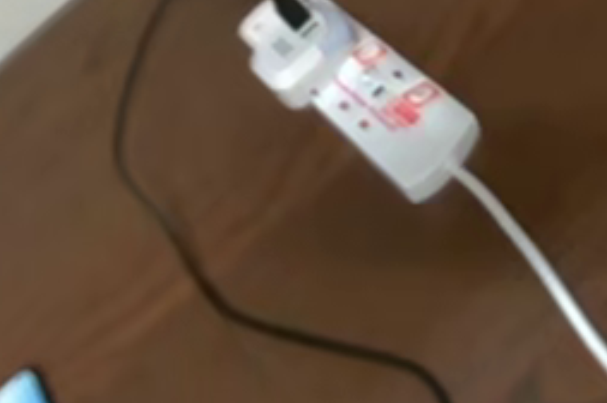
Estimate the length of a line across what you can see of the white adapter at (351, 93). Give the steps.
Physical span ≈ 6.4 cm
Edge pixels: (331, 120), (388, 46)
Apparent span = √((388 - 331)² + (120 - 46)²) = 93 px
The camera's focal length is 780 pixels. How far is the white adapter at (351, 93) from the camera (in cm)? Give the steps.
Depth = focal length × physical span / apparent span = 780 × 6.4 / 93 = 53.7 cm
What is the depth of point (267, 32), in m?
0.526
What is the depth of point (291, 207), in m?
0.525
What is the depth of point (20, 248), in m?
0.610
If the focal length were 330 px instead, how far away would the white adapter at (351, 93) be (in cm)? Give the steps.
Depth = focal length × physical span / apparent span = 330 × 6.4 / 93 = 22.7 cm
